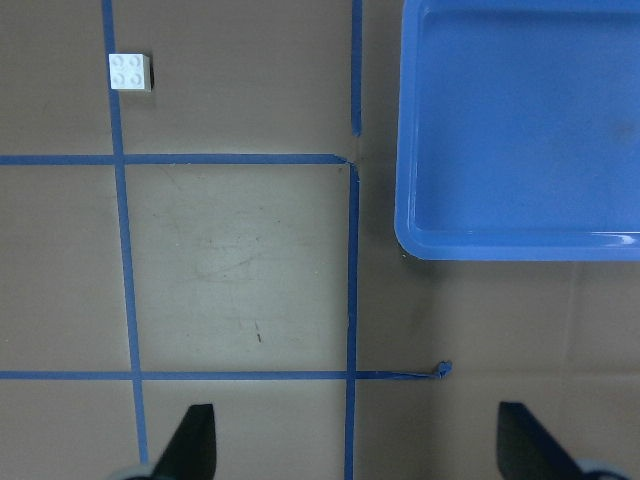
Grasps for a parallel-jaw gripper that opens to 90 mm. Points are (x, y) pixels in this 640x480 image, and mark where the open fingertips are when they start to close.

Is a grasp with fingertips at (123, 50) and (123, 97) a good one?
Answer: Yes

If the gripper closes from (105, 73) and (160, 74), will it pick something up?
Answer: Yes

